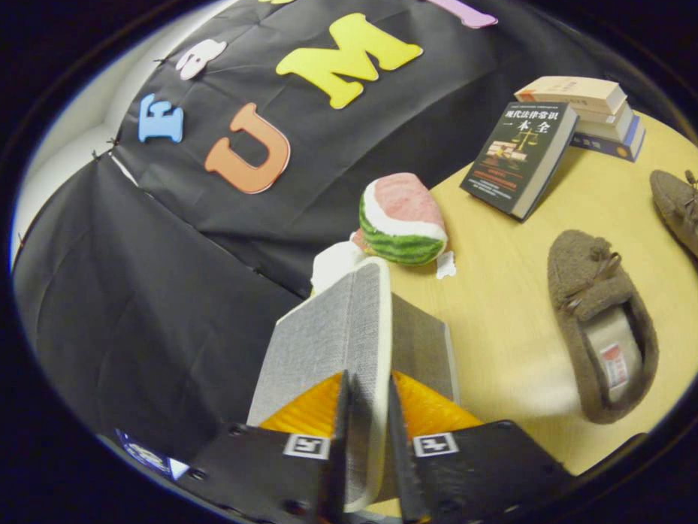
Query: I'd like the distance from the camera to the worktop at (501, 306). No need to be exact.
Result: Approx. 10 inches.
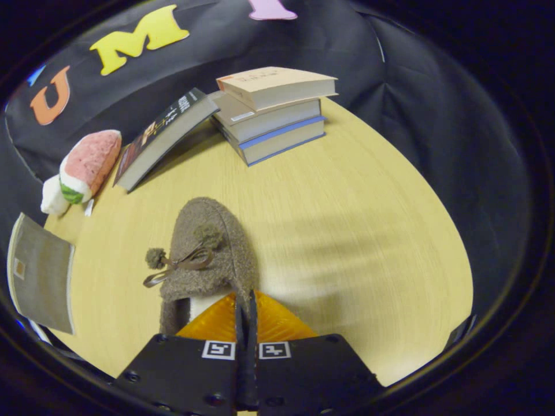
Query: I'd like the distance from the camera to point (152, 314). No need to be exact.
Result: Approx. 5 inches.
